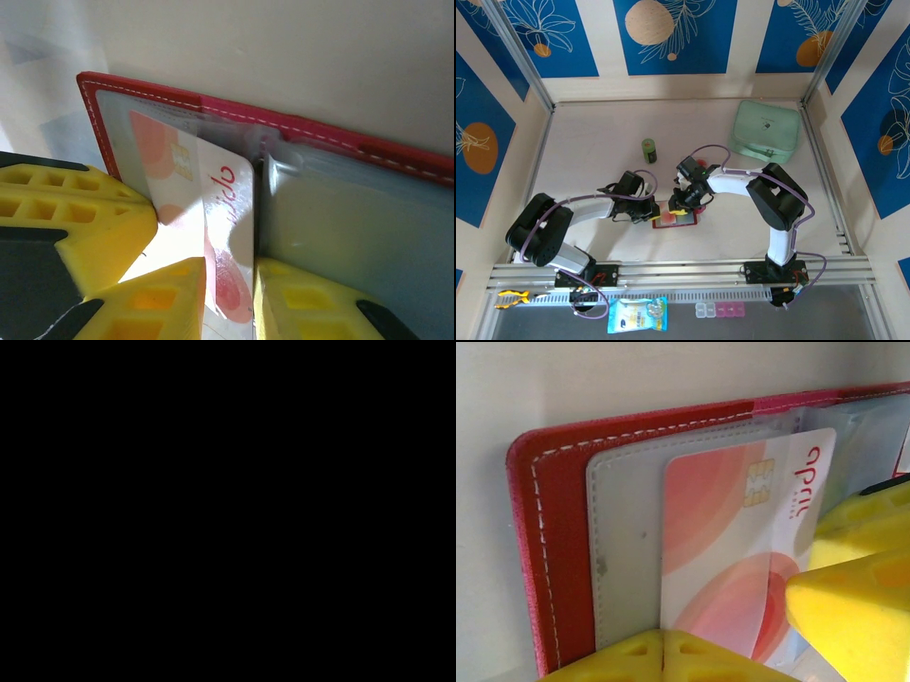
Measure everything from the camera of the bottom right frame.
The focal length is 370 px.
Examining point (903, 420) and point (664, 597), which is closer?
point (664, 597)

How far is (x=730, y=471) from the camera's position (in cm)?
8.3

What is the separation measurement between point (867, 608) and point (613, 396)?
69mm

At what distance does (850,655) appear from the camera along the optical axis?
0.300ft

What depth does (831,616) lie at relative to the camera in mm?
93

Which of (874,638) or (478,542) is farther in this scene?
(874,638)

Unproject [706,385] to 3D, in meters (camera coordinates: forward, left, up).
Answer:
(0.080, -0.005, 0.027)

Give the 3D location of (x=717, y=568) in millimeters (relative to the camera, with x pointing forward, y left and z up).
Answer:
(93, -9, -14)

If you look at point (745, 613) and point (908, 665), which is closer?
point (908, 665)

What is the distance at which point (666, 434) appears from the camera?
0.072m

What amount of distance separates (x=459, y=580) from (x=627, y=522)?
30 mm

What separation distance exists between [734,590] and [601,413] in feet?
0.198

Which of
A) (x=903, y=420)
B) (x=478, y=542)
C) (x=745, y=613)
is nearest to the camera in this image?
(x=478, y=542)

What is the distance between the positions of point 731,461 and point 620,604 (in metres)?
0.039

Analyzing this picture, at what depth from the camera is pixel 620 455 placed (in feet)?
0.212

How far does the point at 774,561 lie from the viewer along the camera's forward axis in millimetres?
109

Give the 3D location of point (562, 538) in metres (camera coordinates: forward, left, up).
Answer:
(0.063, 0.021, -0.005)

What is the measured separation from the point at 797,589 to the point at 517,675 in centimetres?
7.1

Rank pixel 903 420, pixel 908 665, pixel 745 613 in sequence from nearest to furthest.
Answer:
pixel 908 665
pixel 745 613
pixel 903 420

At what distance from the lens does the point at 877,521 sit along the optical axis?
112mm

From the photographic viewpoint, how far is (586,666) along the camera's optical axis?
7.2 cm

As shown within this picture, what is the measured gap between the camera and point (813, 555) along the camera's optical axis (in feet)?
0.398

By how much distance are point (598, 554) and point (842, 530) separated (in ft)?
0.262
